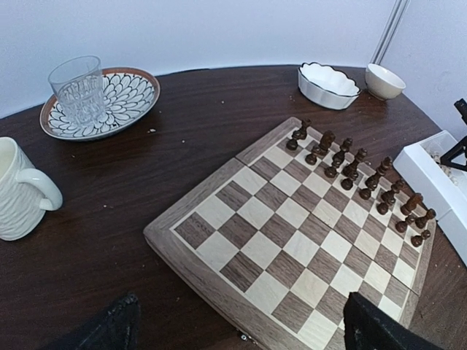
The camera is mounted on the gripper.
distance, fingertips to the white mug @ (30, 193) = 0.265 m
TCP approach distance the patterned plate @ (132, 90) = 0.360 m
forward reach from the gripper tips to the board @ (273, 243) = 0.130 m
gripper lateral delta to the board @ (273, 243) = right by 0.031 m
the patterned plate @ (132, 90) lateral offset from jaws = left by 0.199 m
the patterned plate @ (132, 90) vert. offset from the gripper axis, wrist cam = up by 0.075 m
